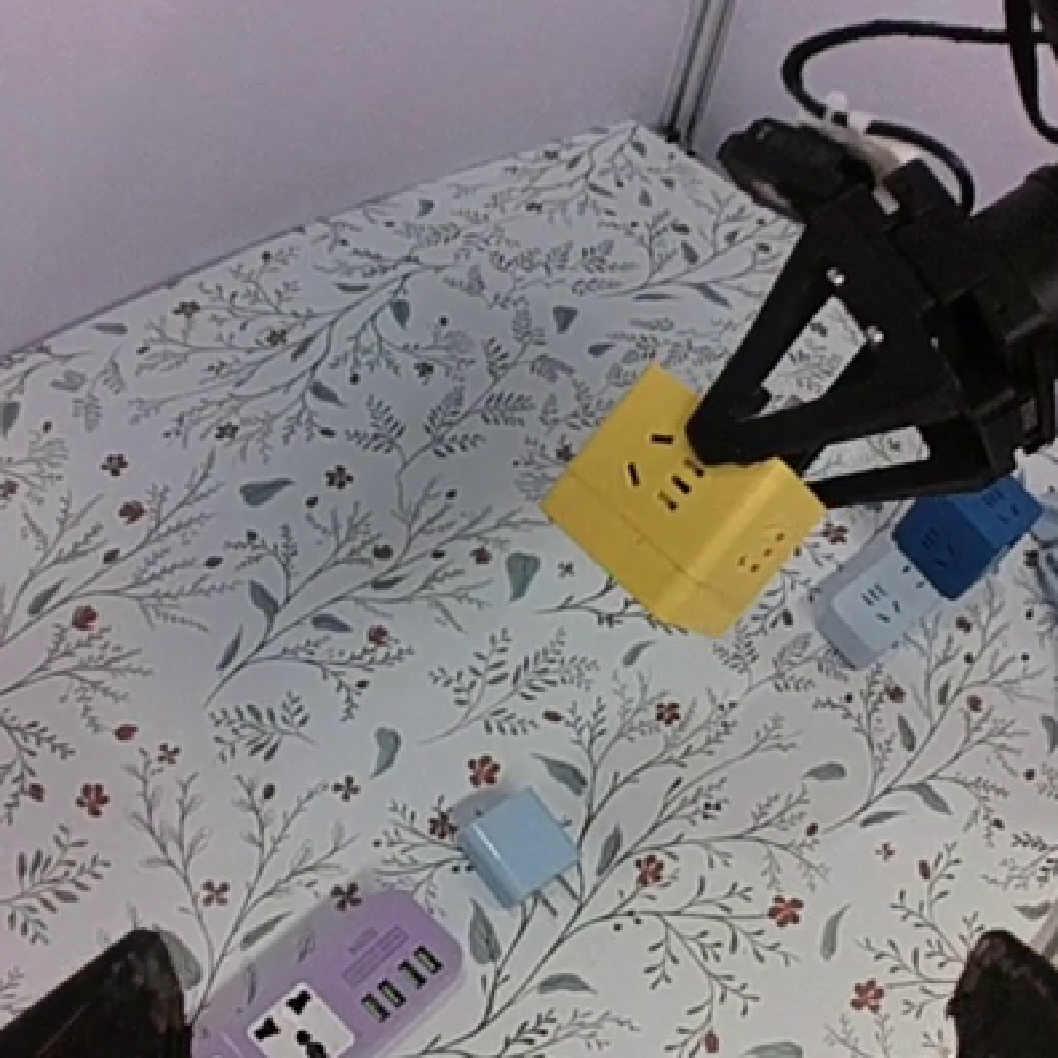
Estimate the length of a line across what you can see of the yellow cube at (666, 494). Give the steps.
Real size ≈ 7.0 cm
Edges: (596, 436), (769, 580)
Size in the image = sqrt((769 - 596)^2 + (580 - 436)^2) = 225 px
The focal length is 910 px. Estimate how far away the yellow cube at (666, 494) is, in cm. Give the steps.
Distance = focal length * real size / size in the image = 910 * 7.0 / 225 = 28.3 cm
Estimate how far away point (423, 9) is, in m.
0.596
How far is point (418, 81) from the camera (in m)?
0.646
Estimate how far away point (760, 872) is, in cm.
43.4
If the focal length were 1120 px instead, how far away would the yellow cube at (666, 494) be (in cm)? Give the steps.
Distance = focal length * real size / size in the image = 1120 * 7.0 / 225 = 34.8 cm
